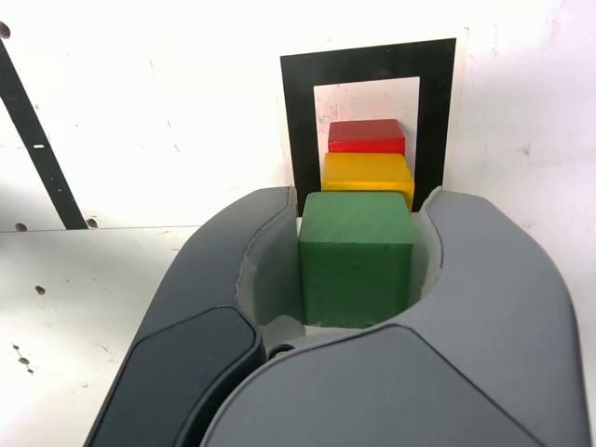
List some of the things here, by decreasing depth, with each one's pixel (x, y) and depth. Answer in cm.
- red block: [386, 135], 19.2 cm
- yellow block: [342, 171], 17.4 cm

